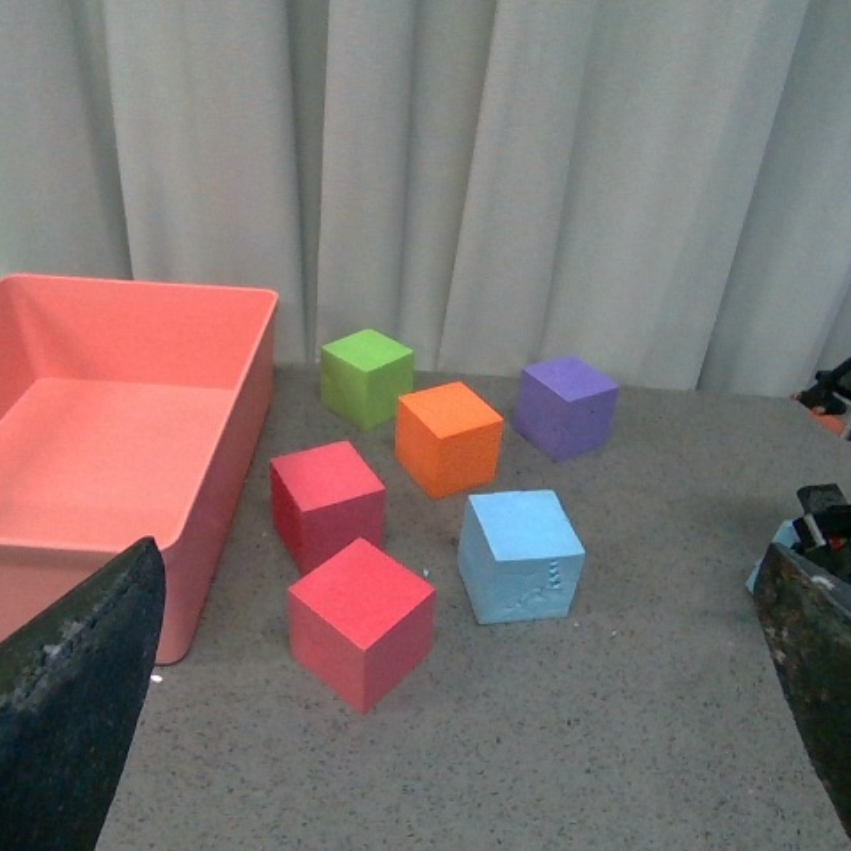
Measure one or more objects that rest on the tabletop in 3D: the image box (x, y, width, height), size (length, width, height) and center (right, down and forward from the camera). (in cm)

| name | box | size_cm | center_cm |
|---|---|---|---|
| red cube | [287, 539, 149, 174] | [6.1, 5.9, 5.7] | [-3.6, 11.7, 39.8] |

